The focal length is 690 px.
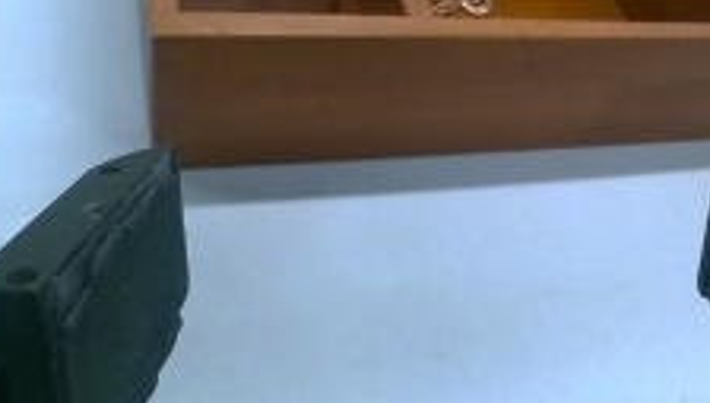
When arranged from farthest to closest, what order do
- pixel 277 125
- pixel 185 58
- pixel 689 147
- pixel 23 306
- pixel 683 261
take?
pixel 689 147, pixel 683 261, pixel 277 125, pixel 185 58, pixel 23 306

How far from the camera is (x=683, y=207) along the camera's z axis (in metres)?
0.225

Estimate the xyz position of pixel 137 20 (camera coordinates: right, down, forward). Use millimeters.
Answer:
(-70, -58, 221)

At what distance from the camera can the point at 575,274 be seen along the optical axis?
7.87 inches

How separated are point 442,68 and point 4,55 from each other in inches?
5.03

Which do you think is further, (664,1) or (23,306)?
(664,1)

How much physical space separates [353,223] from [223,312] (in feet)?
0.145

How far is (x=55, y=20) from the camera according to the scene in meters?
0.214

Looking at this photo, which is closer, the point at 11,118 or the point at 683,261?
the point at 11,118

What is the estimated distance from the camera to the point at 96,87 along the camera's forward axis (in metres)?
0.202

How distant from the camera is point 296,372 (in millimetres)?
166

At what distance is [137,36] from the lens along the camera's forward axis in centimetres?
21.7

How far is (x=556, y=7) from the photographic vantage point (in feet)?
0.886

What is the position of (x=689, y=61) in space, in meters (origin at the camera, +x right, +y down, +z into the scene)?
(0.101, -0.042, 0.203)

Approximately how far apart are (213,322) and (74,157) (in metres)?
0.061

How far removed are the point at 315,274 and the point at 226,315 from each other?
2.5 centimetres

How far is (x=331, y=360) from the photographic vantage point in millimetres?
170

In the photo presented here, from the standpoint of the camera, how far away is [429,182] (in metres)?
0.208

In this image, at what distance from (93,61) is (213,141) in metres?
0.055

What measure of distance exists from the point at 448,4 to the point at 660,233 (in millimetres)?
109

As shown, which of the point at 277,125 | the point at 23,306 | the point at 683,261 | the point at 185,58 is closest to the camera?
the point at 23,306

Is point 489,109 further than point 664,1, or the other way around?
point 664,1

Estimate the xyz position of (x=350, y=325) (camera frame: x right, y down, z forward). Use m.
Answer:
(-0.001, 0.031, 0.176)
